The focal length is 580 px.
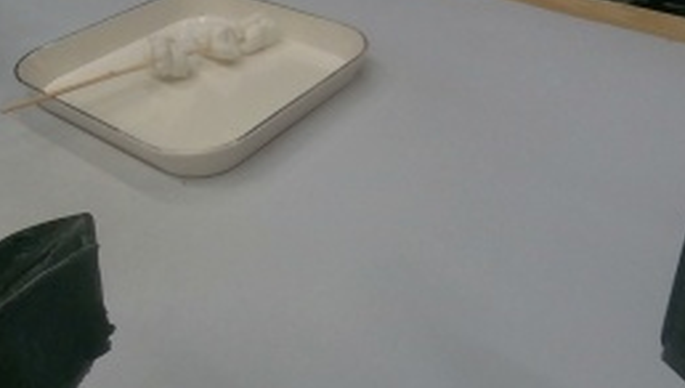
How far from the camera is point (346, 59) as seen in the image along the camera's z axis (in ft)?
1.10

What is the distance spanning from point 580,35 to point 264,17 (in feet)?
0.66

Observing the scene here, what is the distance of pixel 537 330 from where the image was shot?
0.20m

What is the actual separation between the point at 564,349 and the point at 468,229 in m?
0.06

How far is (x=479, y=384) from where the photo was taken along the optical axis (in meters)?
0.18

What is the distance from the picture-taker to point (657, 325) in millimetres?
200

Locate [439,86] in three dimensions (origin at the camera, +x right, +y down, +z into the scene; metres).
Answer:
(0.053, -0.060, 0.324)

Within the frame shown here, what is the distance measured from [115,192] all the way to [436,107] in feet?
0.54

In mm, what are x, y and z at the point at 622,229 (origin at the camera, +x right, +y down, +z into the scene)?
(113, 15, 237)

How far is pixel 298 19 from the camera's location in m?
0.35

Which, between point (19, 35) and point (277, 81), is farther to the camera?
point (19, 35)

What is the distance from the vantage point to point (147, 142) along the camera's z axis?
273 mm

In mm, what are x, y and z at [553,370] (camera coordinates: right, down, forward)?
(67, 57, 186)

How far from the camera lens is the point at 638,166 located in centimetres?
26.9

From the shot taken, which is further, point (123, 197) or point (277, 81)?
point (277, 81)

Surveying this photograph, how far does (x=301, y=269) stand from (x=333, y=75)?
4.67 inches

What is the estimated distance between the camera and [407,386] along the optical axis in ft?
0.59

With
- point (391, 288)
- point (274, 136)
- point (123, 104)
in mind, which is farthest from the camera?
point (123, 104)

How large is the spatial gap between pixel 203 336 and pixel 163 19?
248 mm

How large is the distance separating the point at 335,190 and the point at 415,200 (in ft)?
0.11

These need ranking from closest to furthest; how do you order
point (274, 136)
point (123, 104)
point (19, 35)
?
point (274, 136) → point (123, 104) → point (19, 35)

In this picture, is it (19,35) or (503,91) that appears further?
(19,35)

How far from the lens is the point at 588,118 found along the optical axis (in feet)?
0.98
